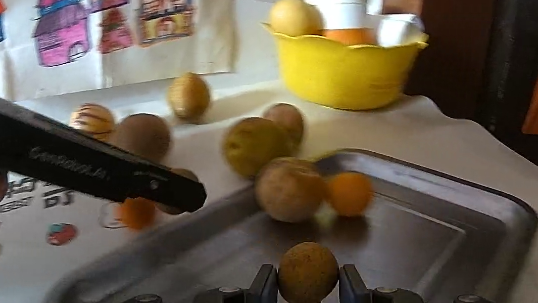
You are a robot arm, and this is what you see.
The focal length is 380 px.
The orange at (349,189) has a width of 0.03 m.
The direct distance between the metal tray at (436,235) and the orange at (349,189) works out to 0.07 m.
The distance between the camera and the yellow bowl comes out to 0.42 m.
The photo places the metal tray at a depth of 0.25 m.
